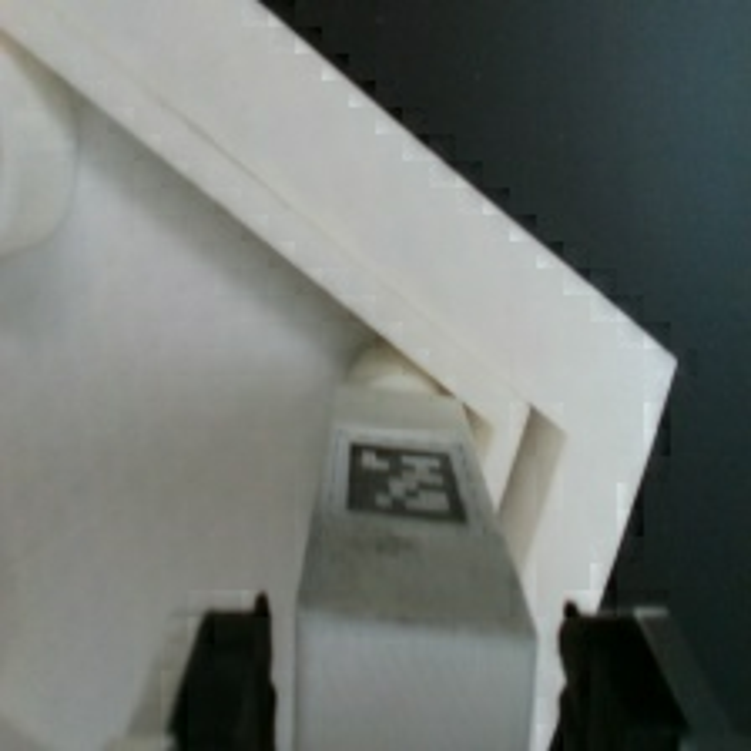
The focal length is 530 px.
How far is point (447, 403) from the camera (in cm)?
12.6
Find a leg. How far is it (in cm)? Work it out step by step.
Position in the image: (410, 538)
Edge pixels: (306, 566), (511, 566)
Size in the image = 511 - 306 = 205 px
Real size ≈ 2.7 cm
Distance from the camera = focal length · real size / size in the image = 530 · 2.7 / 205 = 7.0 cm
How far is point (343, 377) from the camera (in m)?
0.155
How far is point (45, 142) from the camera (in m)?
0.132
